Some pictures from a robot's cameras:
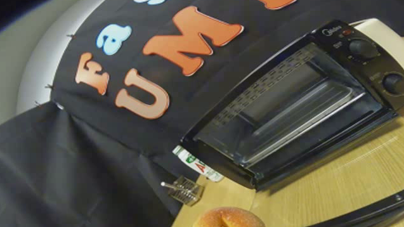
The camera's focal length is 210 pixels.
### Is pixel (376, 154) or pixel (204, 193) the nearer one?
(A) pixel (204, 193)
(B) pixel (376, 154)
B

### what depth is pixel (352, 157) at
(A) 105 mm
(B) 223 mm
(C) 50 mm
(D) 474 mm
B

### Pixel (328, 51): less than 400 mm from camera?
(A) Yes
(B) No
A

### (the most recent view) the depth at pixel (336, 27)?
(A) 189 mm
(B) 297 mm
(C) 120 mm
A

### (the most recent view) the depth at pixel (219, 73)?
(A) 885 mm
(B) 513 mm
A

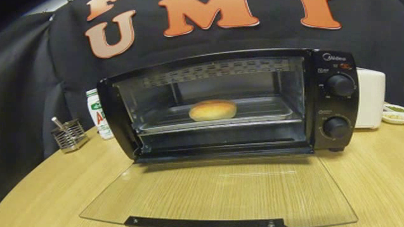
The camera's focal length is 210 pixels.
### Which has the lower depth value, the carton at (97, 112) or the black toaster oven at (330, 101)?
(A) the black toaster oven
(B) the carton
A

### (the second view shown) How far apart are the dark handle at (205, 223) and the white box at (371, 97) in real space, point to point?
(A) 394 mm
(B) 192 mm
A

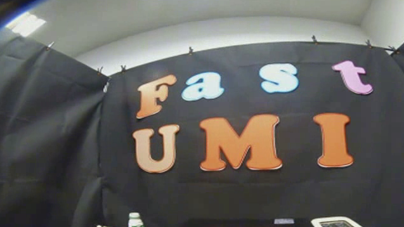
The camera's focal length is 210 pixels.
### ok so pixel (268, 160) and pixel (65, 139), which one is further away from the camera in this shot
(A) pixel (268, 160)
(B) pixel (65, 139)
B

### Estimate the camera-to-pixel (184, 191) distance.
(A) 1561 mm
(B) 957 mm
B

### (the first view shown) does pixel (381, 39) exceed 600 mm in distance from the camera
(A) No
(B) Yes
A

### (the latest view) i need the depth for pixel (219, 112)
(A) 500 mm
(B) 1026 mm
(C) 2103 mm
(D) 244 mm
B

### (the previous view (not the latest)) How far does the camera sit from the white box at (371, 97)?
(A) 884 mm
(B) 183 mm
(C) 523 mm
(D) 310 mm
D

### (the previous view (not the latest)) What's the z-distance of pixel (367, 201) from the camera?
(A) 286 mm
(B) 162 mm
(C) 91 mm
B

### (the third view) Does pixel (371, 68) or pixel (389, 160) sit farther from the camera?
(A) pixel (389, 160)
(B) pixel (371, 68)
B

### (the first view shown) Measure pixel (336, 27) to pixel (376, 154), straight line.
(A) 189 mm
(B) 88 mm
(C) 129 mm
A

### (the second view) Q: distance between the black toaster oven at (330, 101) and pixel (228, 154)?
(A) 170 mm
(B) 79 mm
A

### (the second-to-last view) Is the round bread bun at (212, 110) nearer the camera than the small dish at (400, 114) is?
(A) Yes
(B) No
A

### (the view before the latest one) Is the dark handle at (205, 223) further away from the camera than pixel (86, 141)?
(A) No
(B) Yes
A

